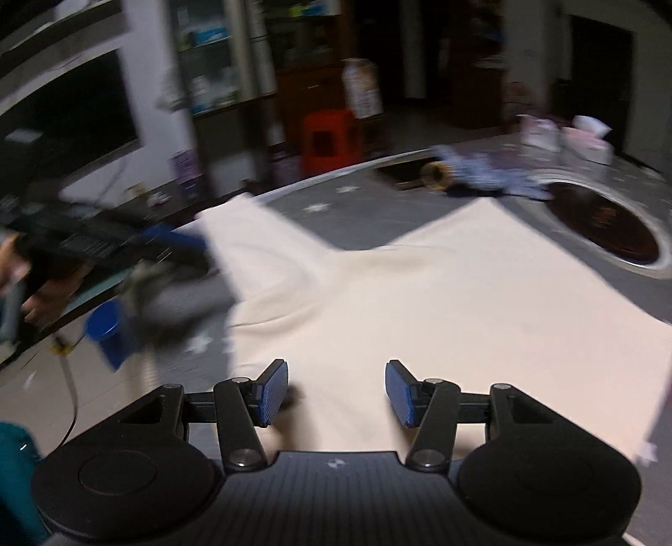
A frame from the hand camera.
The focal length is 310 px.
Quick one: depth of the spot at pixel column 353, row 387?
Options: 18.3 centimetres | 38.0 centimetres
18.3 centimetres
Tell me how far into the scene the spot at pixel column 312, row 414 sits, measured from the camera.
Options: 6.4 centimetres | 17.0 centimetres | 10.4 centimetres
17.0 centimetres
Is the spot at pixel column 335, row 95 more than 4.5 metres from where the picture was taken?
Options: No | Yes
No
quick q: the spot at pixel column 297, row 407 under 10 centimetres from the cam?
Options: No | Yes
No
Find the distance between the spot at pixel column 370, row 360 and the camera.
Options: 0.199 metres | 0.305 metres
0.199 metres
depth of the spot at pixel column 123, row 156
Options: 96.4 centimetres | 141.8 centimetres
141.8 centimetres
